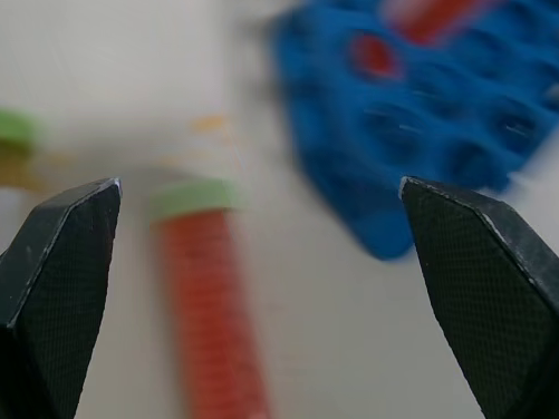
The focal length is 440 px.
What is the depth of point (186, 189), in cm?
16.8
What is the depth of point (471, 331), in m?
0.074
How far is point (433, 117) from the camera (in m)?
0.190
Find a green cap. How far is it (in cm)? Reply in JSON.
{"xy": [200, 195], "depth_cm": 16.7}
